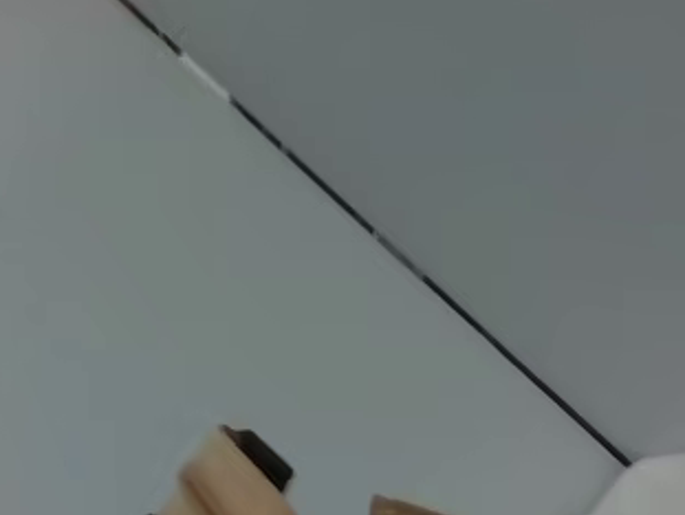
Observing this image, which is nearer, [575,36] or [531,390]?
[575,36]

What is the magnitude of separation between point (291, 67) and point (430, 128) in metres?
0.101

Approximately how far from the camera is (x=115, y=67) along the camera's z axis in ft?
2.828

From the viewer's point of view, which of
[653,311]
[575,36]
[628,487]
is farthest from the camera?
[628,487]

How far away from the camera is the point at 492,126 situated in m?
0.731

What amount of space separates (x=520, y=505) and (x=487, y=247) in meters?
0.189

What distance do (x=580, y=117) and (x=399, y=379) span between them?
0.268 meters

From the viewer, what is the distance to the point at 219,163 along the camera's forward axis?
87.3 centimetres

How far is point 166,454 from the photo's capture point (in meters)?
0.835

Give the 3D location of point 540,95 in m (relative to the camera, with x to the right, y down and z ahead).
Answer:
(0.099, -0.081, 0.686)

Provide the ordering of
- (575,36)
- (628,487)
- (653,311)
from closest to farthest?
(575,36) < (653,311) < (628,487)

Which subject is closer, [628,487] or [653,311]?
[653,311]

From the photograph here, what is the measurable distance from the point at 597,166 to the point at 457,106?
0.287 ft

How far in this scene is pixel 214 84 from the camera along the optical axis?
0.878 metres

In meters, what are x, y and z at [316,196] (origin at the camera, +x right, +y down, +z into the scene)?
(-0.018, -0.040, 0.889)

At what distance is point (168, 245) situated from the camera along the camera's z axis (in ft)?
2.806

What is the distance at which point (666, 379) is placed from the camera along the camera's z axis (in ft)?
2.622

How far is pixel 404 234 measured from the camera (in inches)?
34.49

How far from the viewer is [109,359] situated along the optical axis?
833mm

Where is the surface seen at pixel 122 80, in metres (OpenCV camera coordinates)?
(-0.143, -0.115, 0.862)

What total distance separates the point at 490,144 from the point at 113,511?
323 mm

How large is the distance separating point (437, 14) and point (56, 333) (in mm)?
314
